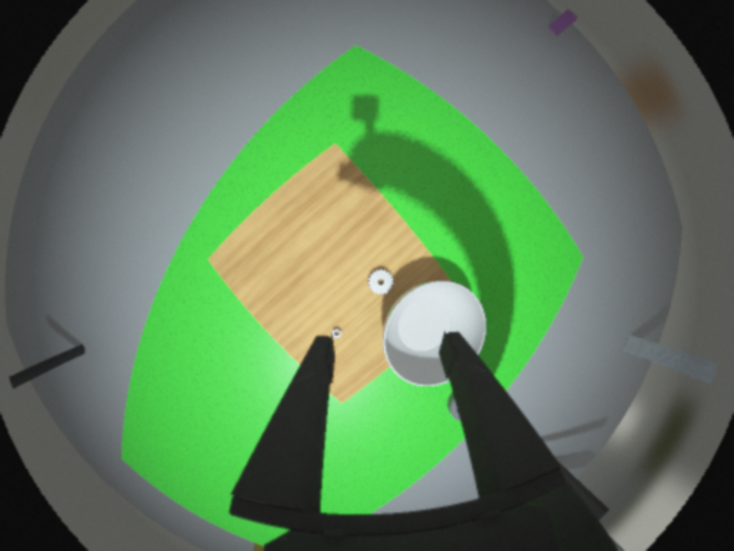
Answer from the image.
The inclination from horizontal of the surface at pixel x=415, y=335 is 0°.
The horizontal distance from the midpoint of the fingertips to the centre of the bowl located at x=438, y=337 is 5 in.
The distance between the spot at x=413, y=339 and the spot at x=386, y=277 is 4 in.
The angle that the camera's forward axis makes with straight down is 8°.
